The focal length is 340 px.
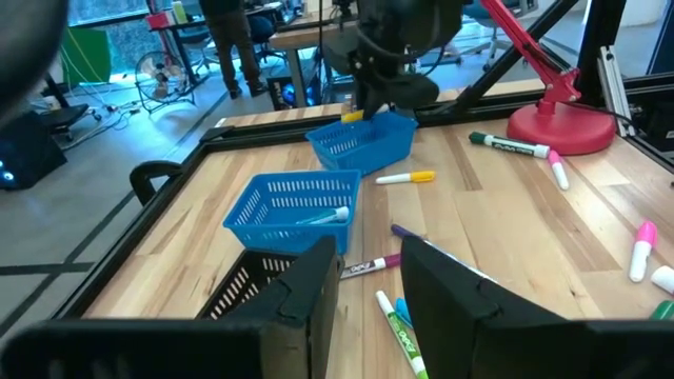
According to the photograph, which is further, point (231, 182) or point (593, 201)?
point (231, 182)

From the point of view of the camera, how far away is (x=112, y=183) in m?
2.677

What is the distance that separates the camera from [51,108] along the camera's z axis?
3803 mm

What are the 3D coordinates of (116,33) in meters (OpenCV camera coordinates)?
(-2.918, -2.094, 4.423)

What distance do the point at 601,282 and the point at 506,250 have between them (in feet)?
0.287

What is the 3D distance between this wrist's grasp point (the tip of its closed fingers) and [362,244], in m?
0.310

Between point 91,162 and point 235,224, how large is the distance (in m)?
3.443

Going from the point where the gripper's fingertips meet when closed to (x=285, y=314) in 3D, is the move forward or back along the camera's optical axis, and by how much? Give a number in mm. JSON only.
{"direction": "back", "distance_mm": 50}

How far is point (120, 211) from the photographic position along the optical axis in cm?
231.6

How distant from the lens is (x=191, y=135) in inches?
128.21

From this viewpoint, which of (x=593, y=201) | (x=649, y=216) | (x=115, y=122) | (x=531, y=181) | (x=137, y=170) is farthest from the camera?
(x=115, y=122)

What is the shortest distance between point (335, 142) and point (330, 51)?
203mm

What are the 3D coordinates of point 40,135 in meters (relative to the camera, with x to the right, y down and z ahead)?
(-2.653, -0.513, 3.000)

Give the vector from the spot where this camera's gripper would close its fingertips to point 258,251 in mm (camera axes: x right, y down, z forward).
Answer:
(-93, 41, 243)

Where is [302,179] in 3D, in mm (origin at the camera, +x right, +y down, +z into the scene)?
(-50, -18, 469)

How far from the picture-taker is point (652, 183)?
1.379 ft

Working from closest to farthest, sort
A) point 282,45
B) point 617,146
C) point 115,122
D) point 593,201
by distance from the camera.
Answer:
point 593,201 < point 617,146 < point 282,45 < point 115,122

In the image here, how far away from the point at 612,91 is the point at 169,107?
441.4 cm

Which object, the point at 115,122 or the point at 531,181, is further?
the point at 115,122

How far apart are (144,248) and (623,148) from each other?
702 mm

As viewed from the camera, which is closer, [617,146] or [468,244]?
[468,244]

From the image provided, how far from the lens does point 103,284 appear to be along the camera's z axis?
42.5 centimetres

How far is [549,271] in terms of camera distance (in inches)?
13.40

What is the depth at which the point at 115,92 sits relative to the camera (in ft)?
15.394

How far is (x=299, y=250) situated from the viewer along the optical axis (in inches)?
15.53

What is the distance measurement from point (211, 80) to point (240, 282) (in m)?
5.128

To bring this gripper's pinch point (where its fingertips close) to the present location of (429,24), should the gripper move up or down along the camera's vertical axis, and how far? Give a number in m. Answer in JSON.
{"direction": "up", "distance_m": 0.189}
